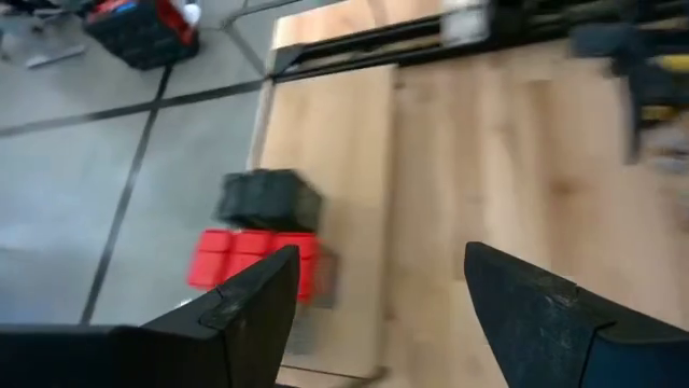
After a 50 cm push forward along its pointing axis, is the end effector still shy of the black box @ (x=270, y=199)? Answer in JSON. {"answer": false}
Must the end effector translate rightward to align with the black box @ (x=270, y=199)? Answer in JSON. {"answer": false}
